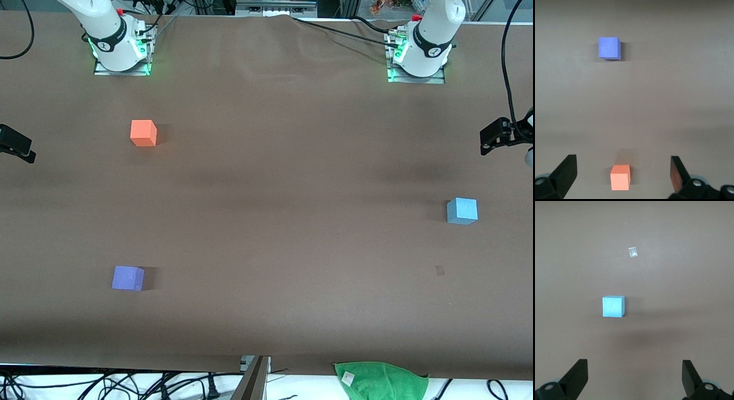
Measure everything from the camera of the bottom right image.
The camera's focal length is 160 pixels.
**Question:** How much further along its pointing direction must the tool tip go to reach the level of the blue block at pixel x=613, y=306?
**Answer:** Roughly 33.5 centimeters.

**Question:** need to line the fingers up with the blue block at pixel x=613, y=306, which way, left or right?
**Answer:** That's left.

